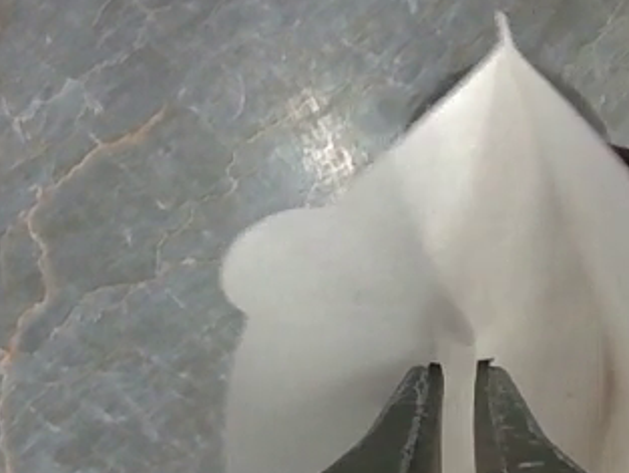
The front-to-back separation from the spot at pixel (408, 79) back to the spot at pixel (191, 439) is 2.4 inches.
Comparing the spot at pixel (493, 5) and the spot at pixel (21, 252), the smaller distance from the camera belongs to the spot at pixel (493, 5).
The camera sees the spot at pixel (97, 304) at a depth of 15.9 inches.
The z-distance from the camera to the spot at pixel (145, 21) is 14.4 inches.
